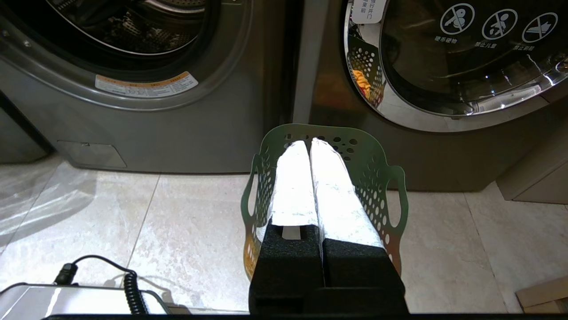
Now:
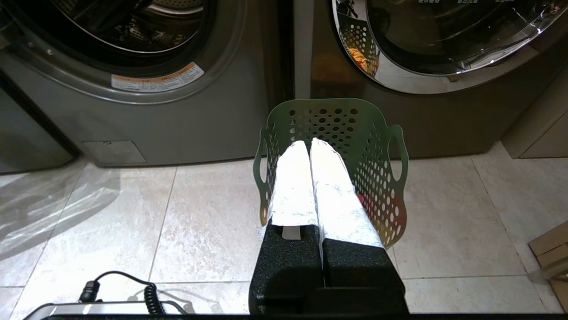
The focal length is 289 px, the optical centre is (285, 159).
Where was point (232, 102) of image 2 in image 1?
[225, 116]
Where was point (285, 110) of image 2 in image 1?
[281, 133]
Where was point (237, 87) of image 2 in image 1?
[232, 102]
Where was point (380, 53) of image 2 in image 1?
[386, 83]
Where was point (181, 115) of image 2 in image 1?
[169, 125]
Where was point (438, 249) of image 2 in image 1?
[424, 291]
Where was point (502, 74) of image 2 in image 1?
[508, 120]
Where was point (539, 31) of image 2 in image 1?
[552, 83]
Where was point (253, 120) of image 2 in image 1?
[245, 136]
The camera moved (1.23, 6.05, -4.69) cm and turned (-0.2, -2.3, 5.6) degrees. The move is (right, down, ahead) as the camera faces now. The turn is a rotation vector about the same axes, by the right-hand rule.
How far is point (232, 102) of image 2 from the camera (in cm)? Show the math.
Same point in image 1: (225, 116)
Lens distortion: small
Corrected for the turn = (225, 116) rotated by (0.2, 2.3, -5.6) degrees = (233, 121)
Shift in y = 121 − 102 = 19 px
Pixels from centre = 121 − 159 = -38 px
Depth = (focal length × move down − pixels from centre × move ahead) ÷ shift = (289 × 6.05 − (-38) × (-4.69)) ÷ 19 = (1748.45 − 178.22) ÷ 19 = 1570.23 ÷ 19 = 82.6 cm
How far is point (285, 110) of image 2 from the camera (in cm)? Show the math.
Same point in image 1: (281, 133)
Lens distortion: small
Corrected for the turn = (281, 133) rotated by (0.2, 2.3, -5.6) degrees = (290, 132)
Shift in y = 132 − 110 = 22 px
Pixels from centre = 132 − 159 = -27 px
Depth = (focal length × move down − pixels from centre × move ahead) ÷ shift = (289 × 6.05 − (-27) × (-4.69)) ÷ 22 = (1748.45 − 126.63) ÷ 22 = 1621.82 ÷ 22 = 73.7 cm
